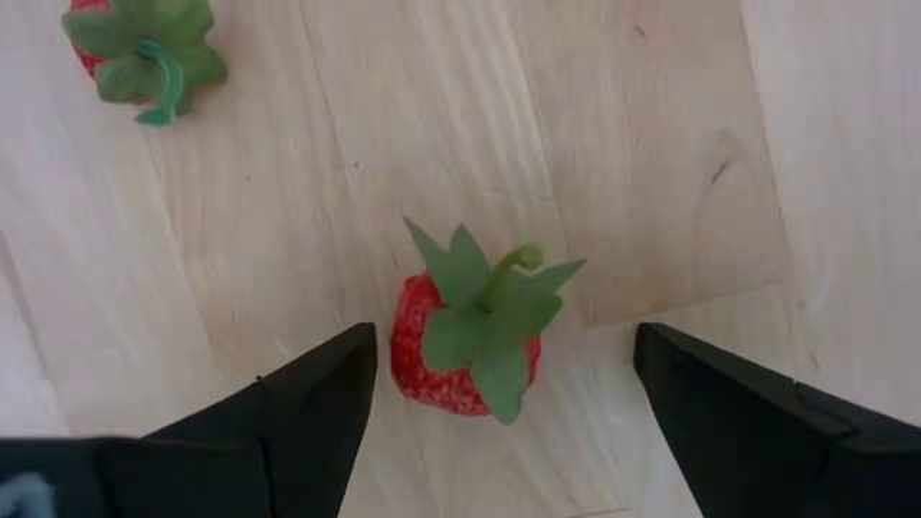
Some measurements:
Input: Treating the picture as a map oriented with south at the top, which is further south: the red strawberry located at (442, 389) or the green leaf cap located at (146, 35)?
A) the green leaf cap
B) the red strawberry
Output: A
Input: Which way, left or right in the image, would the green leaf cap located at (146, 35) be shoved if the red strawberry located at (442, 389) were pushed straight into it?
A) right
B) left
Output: B
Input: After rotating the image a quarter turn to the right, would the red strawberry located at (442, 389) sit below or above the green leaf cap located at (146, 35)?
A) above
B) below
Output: B
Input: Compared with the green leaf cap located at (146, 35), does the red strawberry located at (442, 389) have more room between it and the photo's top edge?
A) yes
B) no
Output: A
